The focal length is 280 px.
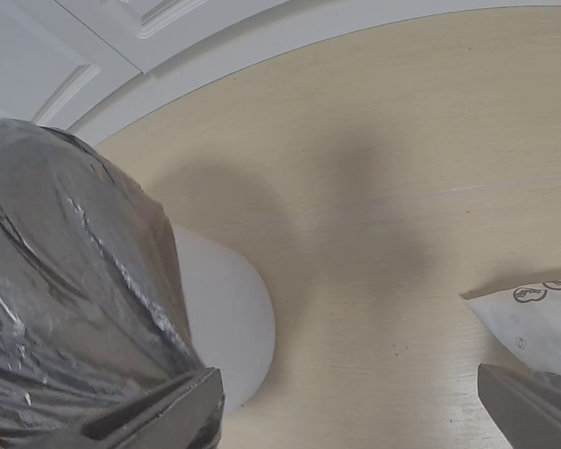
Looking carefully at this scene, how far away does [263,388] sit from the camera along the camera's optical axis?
0.259 metres

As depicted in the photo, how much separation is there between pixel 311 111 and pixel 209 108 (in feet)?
0.608

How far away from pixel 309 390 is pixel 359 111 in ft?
0.968

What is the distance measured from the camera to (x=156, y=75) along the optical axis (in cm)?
42.1

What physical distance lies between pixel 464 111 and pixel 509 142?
0.185 feet

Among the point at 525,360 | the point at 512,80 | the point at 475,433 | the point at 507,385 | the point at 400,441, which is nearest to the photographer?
the point at 507,385

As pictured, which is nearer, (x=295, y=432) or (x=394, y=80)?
(x=295, y=432)

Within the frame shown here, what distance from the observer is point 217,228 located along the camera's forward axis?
344mm

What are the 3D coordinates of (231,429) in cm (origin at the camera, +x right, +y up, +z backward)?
(-6.4, -22.1, -26.6)

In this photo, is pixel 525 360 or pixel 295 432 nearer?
pixel 525 360

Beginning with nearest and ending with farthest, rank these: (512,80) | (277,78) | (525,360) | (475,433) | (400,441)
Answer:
(525,360)
(475,433)
(400,441)
(512,80)
(277,78)

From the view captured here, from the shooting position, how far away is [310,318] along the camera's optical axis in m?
0.255

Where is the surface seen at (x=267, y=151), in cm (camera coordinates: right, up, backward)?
(-1.7, 8.9, -33.9)

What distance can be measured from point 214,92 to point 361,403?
463mm

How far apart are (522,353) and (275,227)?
0.831 ft

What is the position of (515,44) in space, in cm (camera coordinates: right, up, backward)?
(26.1, 21.9, -21.8)

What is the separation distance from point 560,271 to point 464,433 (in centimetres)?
15.9

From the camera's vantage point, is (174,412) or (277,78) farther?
(277,78)

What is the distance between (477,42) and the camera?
0.796 ft

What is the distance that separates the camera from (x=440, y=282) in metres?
0.205

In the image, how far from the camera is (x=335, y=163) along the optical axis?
0.944 ft

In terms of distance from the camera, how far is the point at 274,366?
0.854 feet

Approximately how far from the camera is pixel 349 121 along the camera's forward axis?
0.294 meters
